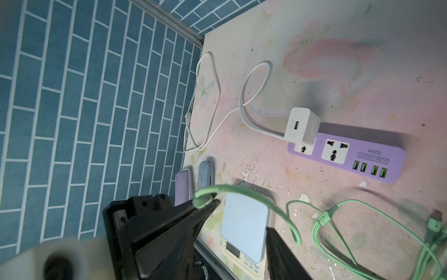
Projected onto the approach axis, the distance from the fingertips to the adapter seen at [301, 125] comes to 179 millimetres.
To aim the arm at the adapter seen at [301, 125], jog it 122 millimetres to the right and 0 millimetres up.
